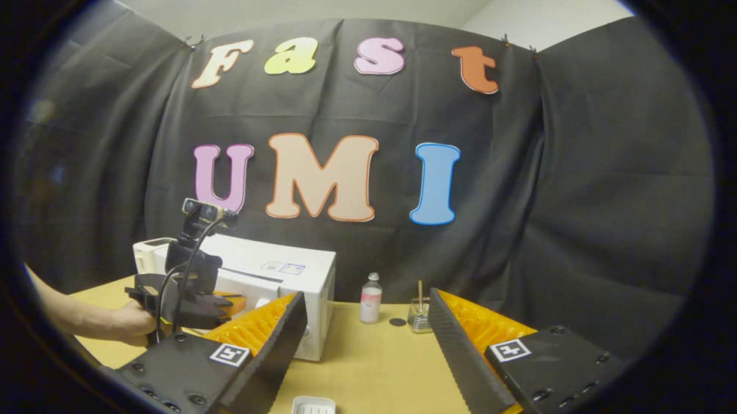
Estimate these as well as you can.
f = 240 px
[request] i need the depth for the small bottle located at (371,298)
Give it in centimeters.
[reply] 64.7
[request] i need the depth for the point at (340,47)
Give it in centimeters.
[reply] 69.3
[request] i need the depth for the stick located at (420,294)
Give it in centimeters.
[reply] 67.4
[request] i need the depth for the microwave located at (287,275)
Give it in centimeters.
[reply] 44.3
